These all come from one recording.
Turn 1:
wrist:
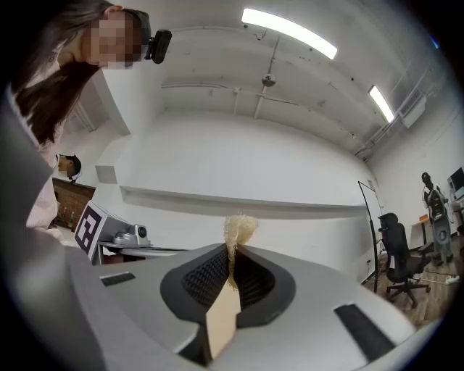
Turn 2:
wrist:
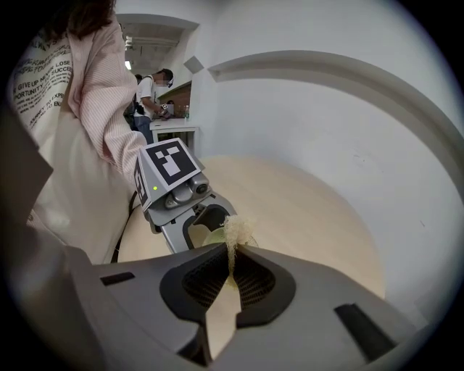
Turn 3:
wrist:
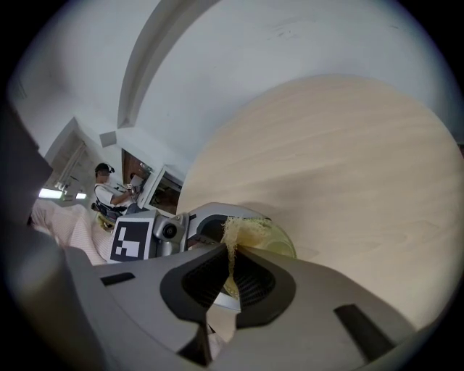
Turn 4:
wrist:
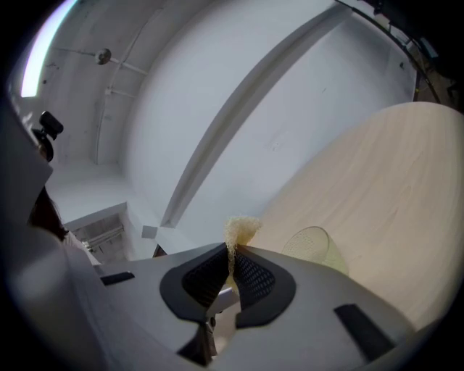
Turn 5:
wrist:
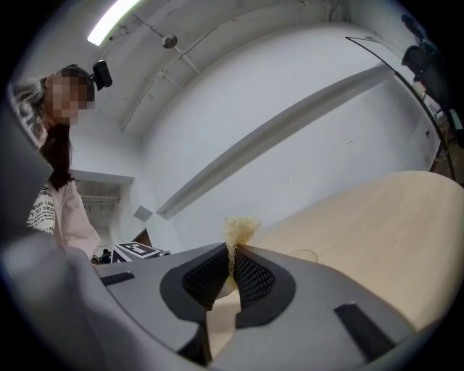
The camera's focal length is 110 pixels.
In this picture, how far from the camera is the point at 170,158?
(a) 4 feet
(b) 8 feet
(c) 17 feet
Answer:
(a) 4 feet
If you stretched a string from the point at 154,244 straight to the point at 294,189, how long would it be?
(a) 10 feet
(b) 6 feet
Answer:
(b) 6 feet
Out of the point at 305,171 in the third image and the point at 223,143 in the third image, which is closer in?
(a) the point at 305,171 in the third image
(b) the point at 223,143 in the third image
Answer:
(a) the point at 305,171 in the third image
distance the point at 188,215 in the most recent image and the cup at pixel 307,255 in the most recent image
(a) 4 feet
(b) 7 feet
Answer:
(a) 4 feet
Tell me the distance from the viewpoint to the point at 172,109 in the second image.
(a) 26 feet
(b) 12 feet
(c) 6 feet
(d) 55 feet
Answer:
(c) 6 feet
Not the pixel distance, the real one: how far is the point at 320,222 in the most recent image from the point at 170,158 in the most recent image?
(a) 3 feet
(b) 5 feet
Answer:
(b) 5 feet
